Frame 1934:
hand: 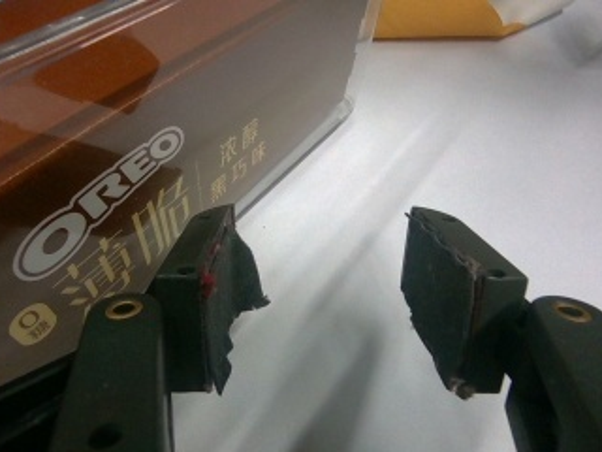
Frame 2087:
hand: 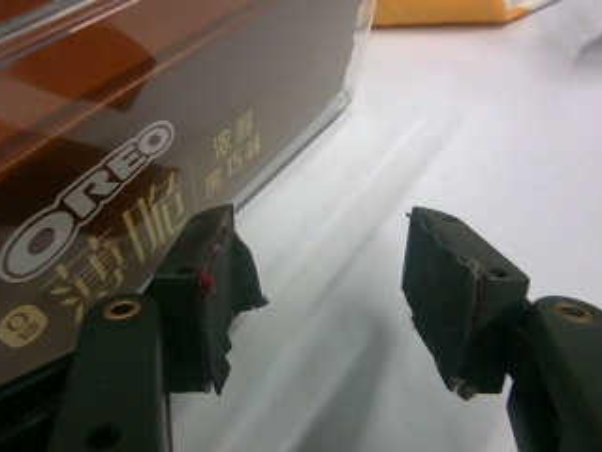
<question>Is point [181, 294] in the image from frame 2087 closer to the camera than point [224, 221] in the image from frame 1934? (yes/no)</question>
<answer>yes</answer>
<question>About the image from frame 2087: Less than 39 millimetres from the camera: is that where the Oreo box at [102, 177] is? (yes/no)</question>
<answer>no</answer>
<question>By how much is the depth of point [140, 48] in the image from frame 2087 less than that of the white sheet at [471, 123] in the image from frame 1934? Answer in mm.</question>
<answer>109 millimetres</answer>
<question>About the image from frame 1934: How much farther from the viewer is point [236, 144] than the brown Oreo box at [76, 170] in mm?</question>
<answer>41 millimetres</answer>
